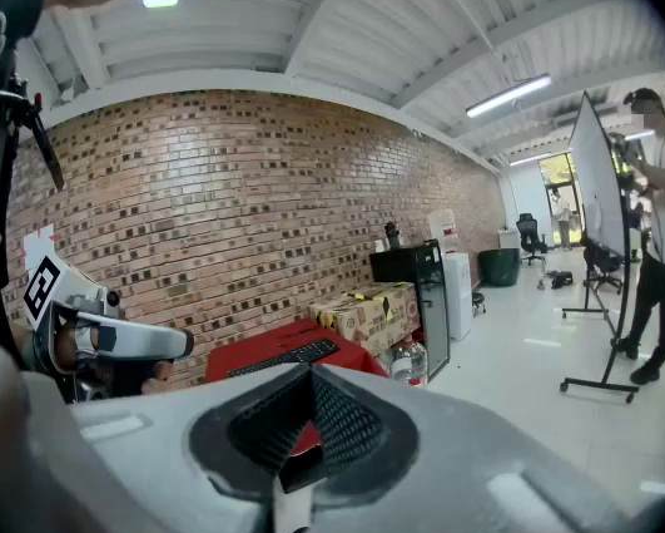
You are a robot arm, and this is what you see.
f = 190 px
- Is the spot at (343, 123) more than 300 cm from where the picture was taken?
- no
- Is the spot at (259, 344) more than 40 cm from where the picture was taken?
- yes
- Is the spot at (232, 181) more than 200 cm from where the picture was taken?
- no
